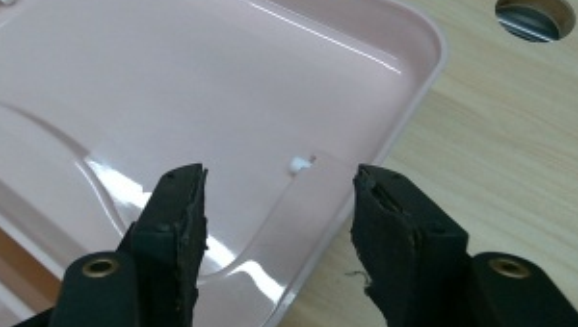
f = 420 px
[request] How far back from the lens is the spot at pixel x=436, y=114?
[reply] ~0.271 m
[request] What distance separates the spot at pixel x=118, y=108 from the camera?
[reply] ~0.173 m
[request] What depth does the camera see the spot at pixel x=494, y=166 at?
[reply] ~0.256 m
